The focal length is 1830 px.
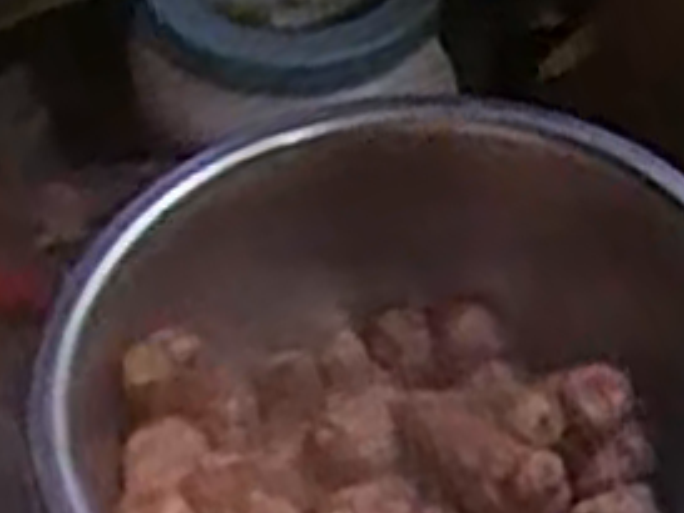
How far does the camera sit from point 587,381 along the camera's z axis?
0.571 meters

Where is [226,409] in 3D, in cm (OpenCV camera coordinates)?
(-3.5, 4.8, 58.0)

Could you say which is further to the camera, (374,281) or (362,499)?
(374,281)

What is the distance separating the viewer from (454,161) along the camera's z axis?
591 millimetres

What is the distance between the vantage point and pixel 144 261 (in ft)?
1.942

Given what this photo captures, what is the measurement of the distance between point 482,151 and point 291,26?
14.5 centimetres

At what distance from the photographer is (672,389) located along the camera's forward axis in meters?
0.689

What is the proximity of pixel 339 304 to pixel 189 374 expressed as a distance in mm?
69

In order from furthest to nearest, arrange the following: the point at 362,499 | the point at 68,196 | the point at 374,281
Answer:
1. the point at 68,196
2. the point at 374,281
3. the point at 362,499

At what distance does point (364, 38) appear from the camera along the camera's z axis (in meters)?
0.708

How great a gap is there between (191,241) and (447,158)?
86mm

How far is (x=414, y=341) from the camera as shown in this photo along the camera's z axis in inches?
24.58

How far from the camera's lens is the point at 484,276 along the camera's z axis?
0.634 metres

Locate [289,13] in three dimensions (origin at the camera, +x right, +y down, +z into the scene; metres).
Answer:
(-0.020, -0.093, 0.704)

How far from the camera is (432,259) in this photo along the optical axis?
0.622 meters

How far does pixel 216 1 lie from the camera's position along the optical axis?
2.417ft

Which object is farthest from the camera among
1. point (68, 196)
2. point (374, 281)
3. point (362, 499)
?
point (68, 196)

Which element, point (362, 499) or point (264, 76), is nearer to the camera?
point (362, 499)

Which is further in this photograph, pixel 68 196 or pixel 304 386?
pixel 68 196

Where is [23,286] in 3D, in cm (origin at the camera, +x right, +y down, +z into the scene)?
(-11.3, 1.1, 67.3)

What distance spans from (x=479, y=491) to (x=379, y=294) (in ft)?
0.324

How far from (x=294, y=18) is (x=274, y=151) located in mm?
131

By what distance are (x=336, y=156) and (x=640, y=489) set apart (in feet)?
0.464
